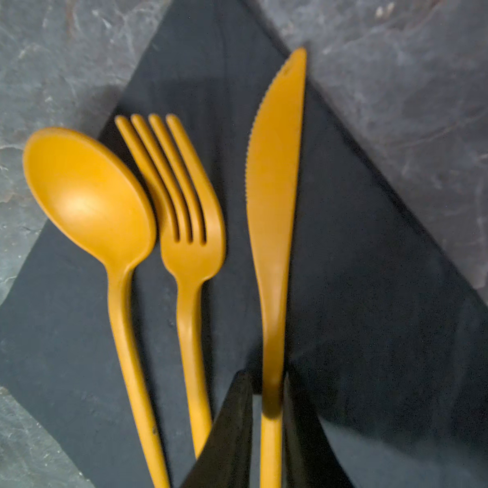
### If the image were flipped top to bottom before planning, on which side, right or left, would the matte black paper napkin seen at 409,364 appear?
right

### As the camera sees it, on which side, right or left, is the knife seen at 276,131 free to be touched without a sideways swipe also catching the fork seen at 190,217?
right

### If a pan meant to centre the spoon seen at 86,190 went the right way but far too far, which edge of the view would the spoon seen at 86,190 drift toward, left or right?
right

### Should a person facing the camera turn right to look at the spoon seen at 86,190?
yes

### For a loop over y counting down from height-1 in top-left-origin pixel coordinates, which is reached first, the knife seen at 276,131 or the fork seen at 190,217?
the fork

